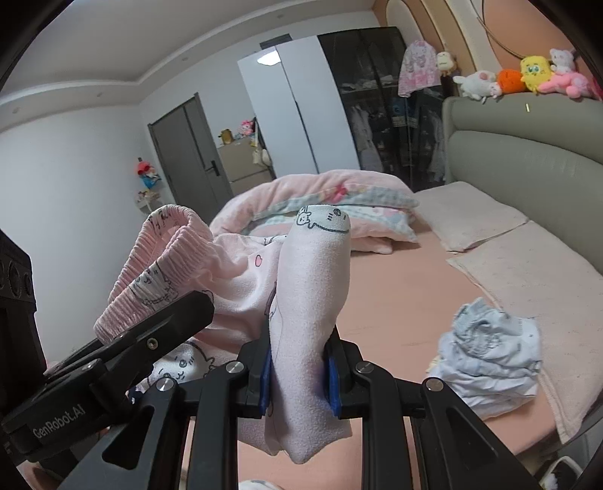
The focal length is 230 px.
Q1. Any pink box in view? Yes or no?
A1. no

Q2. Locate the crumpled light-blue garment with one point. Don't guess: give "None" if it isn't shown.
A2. [490, 358]

